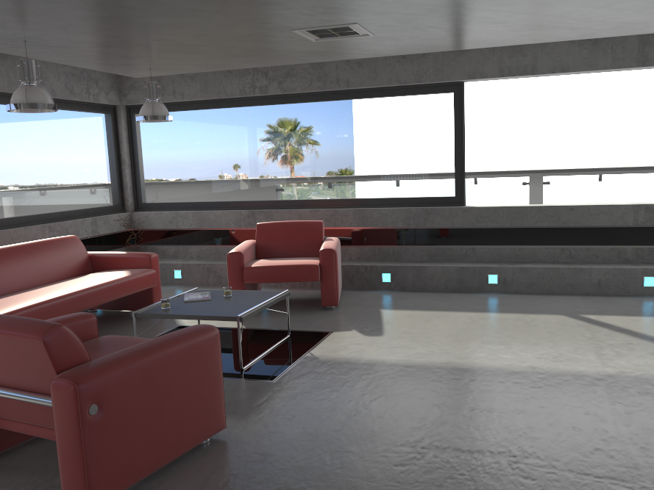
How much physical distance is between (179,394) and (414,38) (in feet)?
13.0

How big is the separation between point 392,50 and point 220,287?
3.80m

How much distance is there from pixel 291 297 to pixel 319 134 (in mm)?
2247

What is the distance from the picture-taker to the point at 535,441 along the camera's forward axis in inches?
139

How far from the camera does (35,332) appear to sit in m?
2.97

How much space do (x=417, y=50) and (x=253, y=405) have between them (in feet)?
13.2

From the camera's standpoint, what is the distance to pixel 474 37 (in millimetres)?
5982

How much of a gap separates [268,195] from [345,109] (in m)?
1.55

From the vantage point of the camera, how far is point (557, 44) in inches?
288

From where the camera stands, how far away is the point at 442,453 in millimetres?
3451

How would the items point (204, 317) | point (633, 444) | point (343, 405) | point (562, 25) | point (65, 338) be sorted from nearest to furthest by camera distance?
point (65, 338) < point (633, 444) < point (343, 405) < point (204, 317) < point (562, 25)

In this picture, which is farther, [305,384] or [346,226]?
[346,226]

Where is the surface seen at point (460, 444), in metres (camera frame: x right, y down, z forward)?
(0.74, 1.10, 3.56)

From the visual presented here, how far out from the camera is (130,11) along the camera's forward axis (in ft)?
14.9

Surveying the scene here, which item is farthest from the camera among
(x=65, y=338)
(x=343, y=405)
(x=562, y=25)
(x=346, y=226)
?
(x=346, y=226)

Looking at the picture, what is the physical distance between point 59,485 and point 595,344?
408 cm

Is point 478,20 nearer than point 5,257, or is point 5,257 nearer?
point 478,20

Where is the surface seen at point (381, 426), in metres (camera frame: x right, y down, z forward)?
(0.32, 1.08, 3.85)

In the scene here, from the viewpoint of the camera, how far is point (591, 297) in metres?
7.00

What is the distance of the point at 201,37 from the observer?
18.1 feet

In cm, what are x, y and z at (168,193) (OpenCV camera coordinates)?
(-225, -73, 935)

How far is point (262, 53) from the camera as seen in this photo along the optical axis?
21.1 ft

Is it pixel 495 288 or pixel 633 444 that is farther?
pixel 495 288
